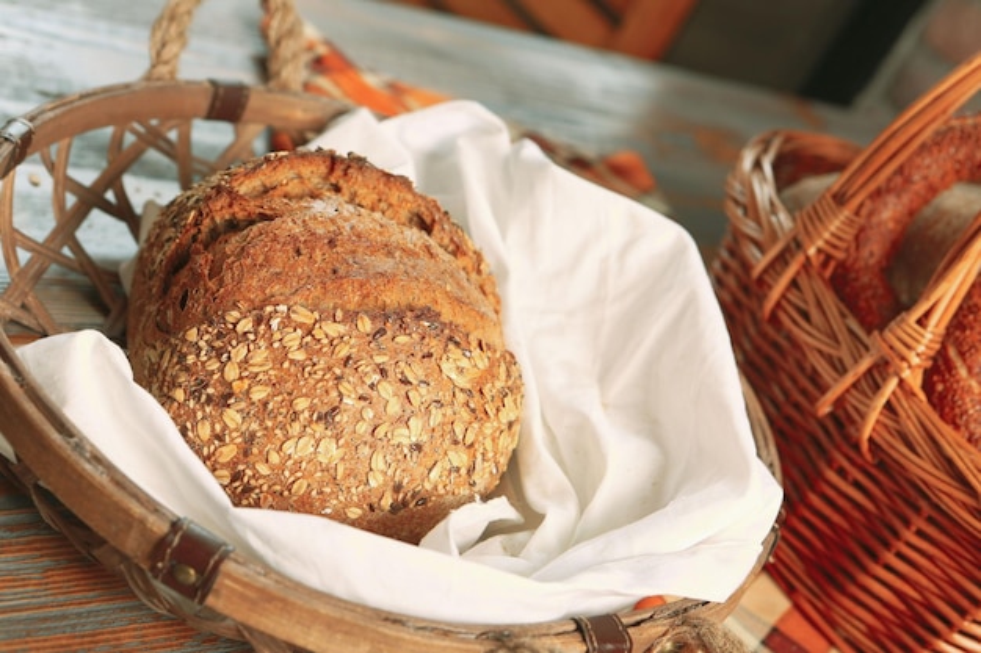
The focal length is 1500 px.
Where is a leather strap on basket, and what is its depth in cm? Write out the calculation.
Position in the image: (188, 559)
Endpoints: (187, 597), (190, 520)
Size in the image = sqrt((190 - 187)^2 + (597 - 520)^2) = 77 px
Real size: about 3.0 cm
Depth = focal length * real size / size in the image = 1500 * 3.0 / 77 = 58.4 cm
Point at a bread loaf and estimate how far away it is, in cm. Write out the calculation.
Position in the image: (326, 343)
Endpoints: (170, 205), (492, 487)
Size in the image = sqrt((492 - 170)^2 + (487 - 205)^2) = 428 px
Real size: about 19.8 cm
Depth = focal length * real size / size in the image = 1500 * 19.8 / 428 = 69.4 cm
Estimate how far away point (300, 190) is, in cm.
74.9
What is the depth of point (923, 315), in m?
0.759
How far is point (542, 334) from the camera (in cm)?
83.7
